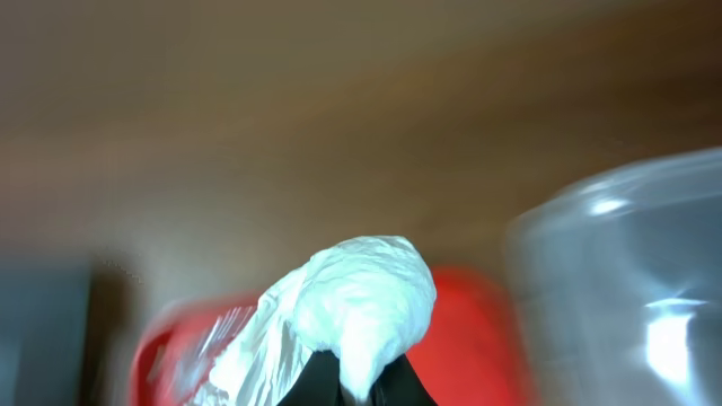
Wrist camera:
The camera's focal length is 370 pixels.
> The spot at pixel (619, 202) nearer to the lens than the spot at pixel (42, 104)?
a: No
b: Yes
b
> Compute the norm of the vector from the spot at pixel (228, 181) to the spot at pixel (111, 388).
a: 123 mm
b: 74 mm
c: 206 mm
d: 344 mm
c
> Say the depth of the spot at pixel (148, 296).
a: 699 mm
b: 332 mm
b
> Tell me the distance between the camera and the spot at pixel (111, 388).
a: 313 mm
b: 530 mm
a
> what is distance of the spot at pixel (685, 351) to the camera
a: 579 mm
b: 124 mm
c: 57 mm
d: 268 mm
d
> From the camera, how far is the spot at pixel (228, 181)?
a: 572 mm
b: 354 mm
b
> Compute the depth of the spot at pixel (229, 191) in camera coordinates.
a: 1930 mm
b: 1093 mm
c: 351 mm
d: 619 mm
c
